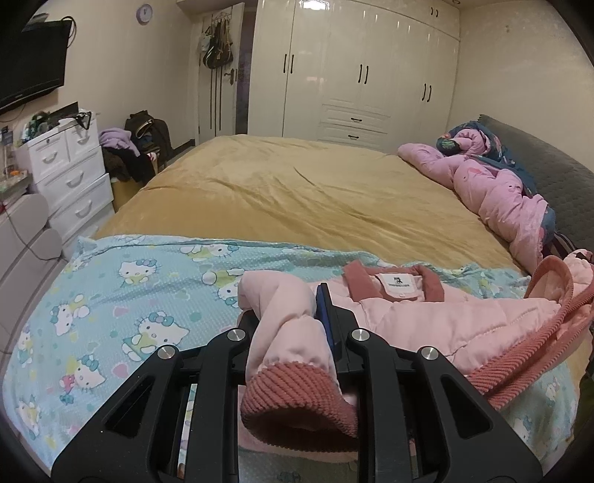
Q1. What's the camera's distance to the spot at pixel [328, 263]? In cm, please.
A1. 50.4

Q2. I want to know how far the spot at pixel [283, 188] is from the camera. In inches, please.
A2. 32.1

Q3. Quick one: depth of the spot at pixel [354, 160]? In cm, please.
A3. 126.0

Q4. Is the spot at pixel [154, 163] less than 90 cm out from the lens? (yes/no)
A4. No.

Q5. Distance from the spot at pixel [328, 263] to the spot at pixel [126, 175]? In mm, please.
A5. 1417

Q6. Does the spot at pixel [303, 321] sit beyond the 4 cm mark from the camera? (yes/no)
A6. Yes.

